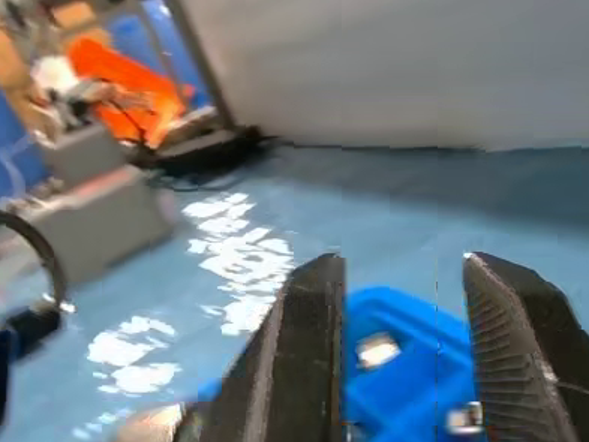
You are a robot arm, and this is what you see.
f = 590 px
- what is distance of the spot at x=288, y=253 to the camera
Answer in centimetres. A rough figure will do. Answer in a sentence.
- It's roughly 70 cm from the lens.
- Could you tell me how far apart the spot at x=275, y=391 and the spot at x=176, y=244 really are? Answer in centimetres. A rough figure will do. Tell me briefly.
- Roughly 84 cm.
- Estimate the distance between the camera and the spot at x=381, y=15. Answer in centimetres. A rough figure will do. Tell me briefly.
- Estimated at 79 cm.
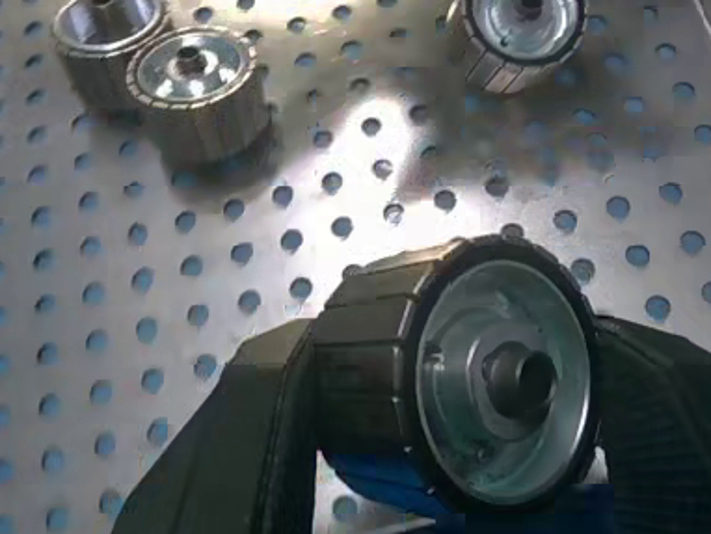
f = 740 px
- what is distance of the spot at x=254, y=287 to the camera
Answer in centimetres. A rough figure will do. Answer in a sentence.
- It's roughly 21 cm from the lens.
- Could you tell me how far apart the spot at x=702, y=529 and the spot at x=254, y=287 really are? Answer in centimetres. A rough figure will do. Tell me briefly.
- Roughly 15 cm.
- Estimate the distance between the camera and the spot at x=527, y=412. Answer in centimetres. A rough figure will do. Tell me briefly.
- Estimated at 10 cm.
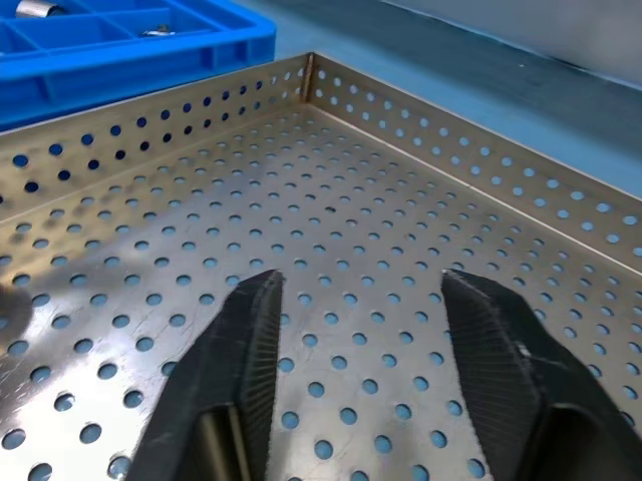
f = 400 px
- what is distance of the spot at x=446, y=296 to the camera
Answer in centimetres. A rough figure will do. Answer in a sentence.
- It's roughly 10 cm from the lens.
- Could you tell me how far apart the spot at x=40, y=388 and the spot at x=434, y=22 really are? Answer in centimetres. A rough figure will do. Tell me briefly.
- Roughly 66 cm.
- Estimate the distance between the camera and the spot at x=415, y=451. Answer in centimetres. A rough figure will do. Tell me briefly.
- Estimated at 14 cm.
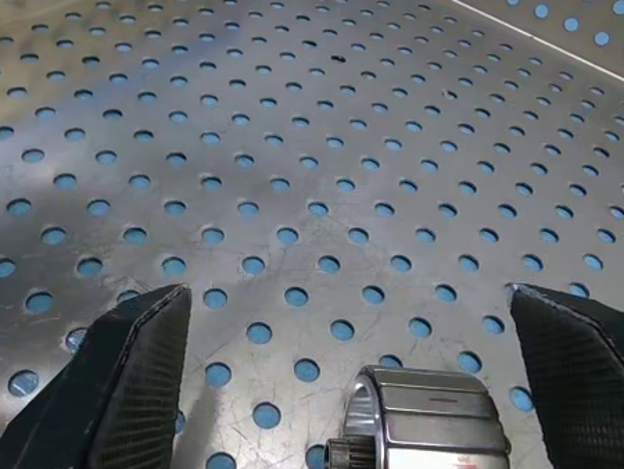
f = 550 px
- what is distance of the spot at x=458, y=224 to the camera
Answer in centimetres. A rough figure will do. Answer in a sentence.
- It's roughly 18 cm from the lens.
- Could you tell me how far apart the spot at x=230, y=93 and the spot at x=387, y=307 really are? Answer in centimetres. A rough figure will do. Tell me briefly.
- Roughly 10 cm.
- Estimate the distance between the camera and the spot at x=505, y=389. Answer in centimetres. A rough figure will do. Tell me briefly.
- Estimated at 14 cm.
